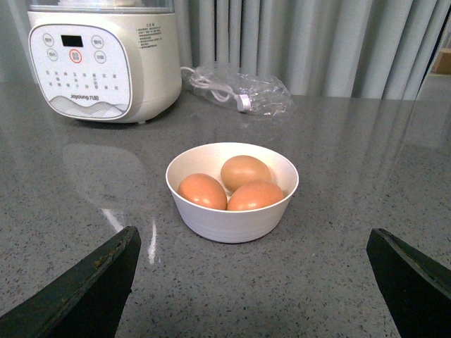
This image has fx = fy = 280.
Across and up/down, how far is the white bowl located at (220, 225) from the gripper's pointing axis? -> You'd move 0.013 m to the left and 0.075 m down.
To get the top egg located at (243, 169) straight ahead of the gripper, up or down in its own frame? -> In the gripper's own frame, the vertical direction toward the top egg located at (243, 169) is down.
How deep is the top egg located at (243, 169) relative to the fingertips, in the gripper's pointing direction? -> Around 0.161 m to go.
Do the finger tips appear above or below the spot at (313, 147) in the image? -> The finger tips appear below the spot at (313, 147) in the image.
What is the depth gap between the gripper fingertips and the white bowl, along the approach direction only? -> Estimated 0.092 m.
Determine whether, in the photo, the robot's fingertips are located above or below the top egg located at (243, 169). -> The robot's fingertips appear below the top egg located at (243, 169) in the photo.
